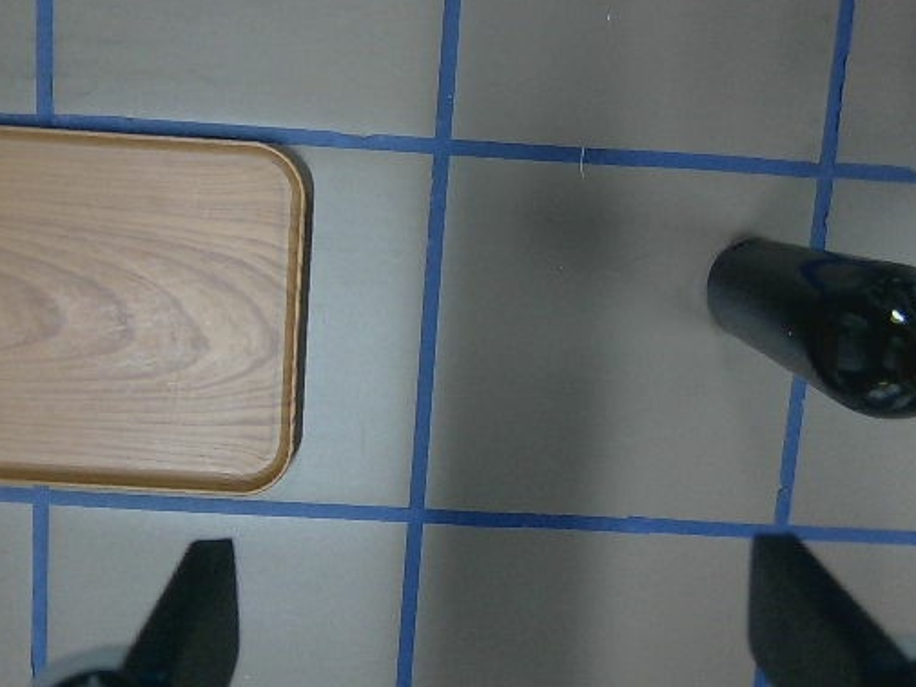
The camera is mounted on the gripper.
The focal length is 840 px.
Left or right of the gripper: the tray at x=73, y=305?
left

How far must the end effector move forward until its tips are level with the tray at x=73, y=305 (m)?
~0.36 m

